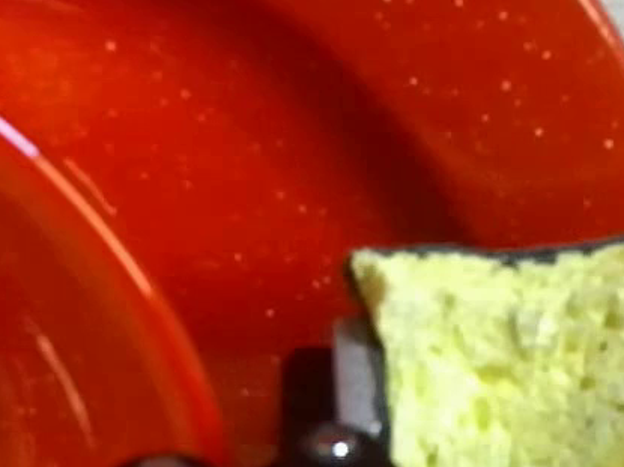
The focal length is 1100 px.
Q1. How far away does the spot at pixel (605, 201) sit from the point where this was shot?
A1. Estimated at 17.0 cm.

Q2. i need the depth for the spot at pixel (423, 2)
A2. 16.4 cm or so.

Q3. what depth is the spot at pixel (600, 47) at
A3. Close to 16.1 cm.

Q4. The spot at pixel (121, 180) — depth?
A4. 17.8 cm or so.

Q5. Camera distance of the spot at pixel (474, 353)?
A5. 15.3 cm, roughly.

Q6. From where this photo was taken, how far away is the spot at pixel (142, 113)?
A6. The camera is 17.6 cm from the spot at pixel (142, 113).

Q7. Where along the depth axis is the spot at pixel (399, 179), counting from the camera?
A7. Around 17.6 cm.

